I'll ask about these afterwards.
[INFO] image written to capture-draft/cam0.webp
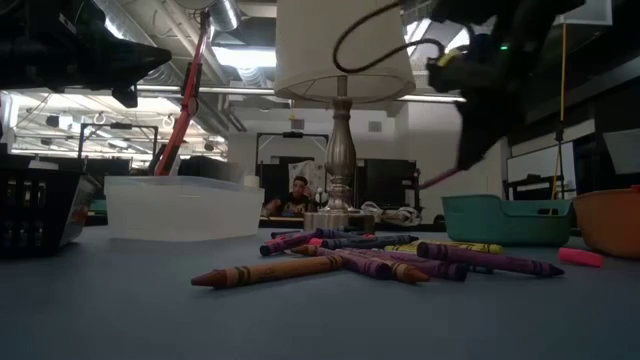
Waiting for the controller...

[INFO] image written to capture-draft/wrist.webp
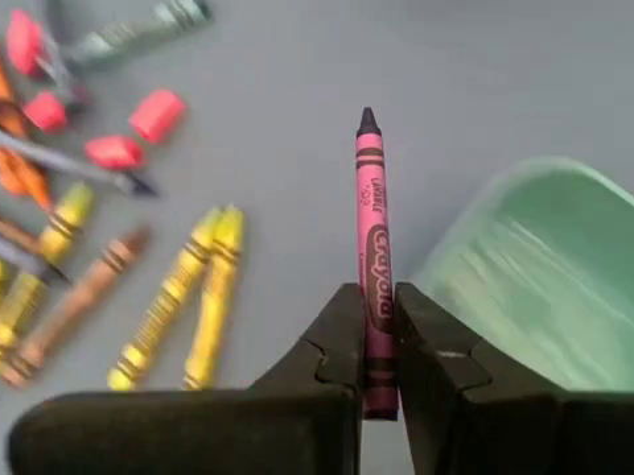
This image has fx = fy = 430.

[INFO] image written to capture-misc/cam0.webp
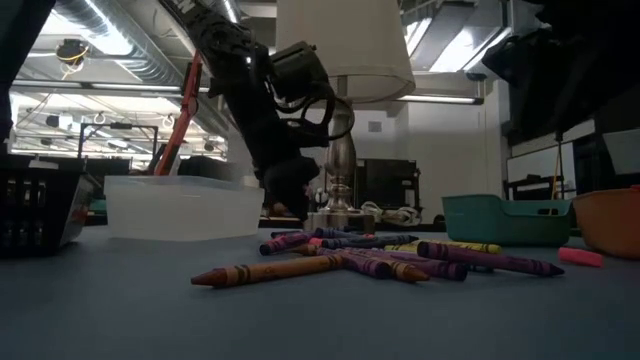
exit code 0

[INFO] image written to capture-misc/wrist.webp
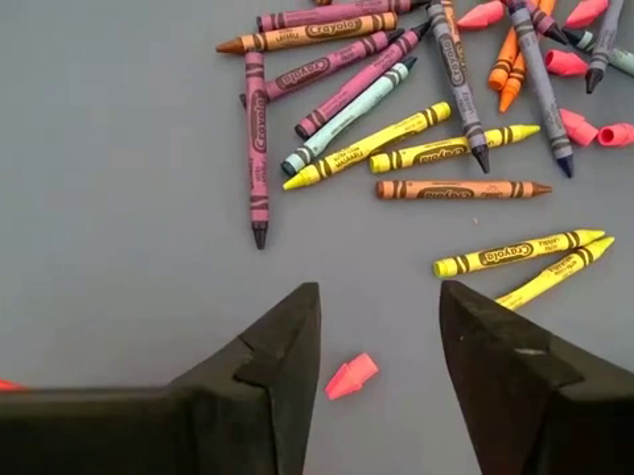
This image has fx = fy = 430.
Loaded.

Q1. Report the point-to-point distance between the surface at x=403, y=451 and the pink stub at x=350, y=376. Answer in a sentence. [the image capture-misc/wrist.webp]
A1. distance from the surface at x=403, y=451 to the pink stub at x=350, y=376 is roughly 5 cm

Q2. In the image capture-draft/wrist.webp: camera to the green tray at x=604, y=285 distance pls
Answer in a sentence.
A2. The distance from the camera to the green tray at x=604, y=285 comes out to 19 cm.

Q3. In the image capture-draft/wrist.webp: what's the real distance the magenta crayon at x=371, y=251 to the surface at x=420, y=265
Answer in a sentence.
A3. The distance of the magenta crayon at x=371, y=251 from the surface at x=420, y=265 is about 10 cm.

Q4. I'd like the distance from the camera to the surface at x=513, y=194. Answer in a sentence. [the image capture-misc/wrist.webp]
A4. The camera sees the surface at x=513, y=194 at a depth of 21 cm.

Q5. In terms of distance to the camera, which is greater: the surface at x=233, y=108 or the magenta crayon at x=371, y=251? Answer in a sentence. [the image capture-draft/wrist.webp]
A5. Comparing how far the surface at x=233, y=108 and the magenta crayon at x=371, y=251 are from the camera, the farther is the surface at x=233, y=108.

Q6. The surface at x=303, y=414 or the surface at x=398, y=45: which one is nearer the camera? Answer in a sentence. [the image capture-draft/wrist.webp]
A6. Comparing the surface at x=303, y=414 with the surface at x=398, y=45, the nearer to the camera is the surface at x=303, y=414.

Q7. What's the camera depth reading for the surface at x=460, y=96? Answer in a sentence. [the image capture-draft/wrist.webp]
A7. The distance from the camera to the surface at x=460, y=96 comes out to 21 cm.

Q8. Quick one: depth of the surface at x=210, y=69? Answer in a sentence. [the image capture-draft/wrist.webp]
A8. The surface at x=210, y=69 appears at a camera distance of 21 cm.

